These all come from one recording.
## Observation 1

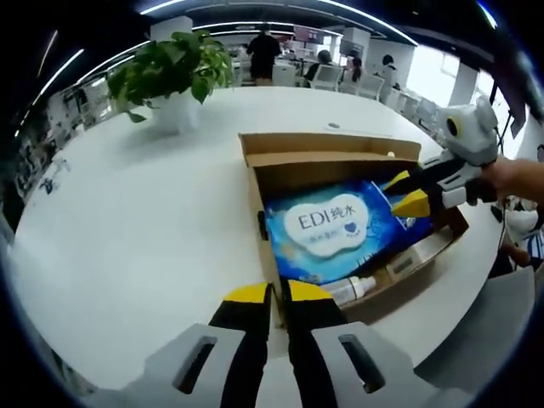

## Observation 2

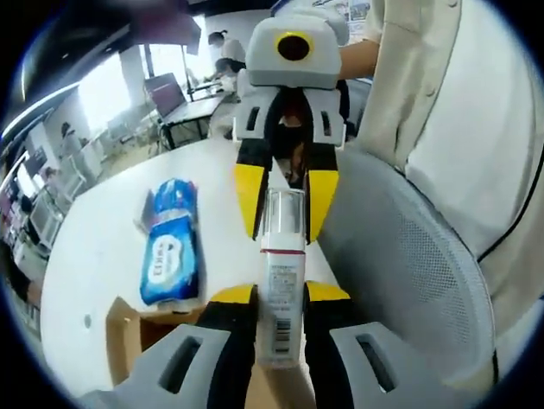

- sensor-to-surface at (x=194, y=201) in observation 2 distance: 42.4 centimetres
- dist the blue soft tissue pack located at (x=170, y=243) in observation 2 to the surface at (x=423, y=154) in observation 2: 42.9 centimetres
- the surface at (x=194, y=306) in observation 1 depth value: 16.3 centimetres
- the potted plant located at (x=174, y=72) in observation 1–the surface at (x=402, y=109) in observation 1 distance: 514.6 centimetres
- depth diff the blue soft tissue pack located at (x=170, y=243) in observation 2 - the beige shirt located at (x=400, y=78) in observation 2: 15.0 centimetres
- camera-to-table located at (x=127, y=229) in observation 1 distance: 21.5 centimetres
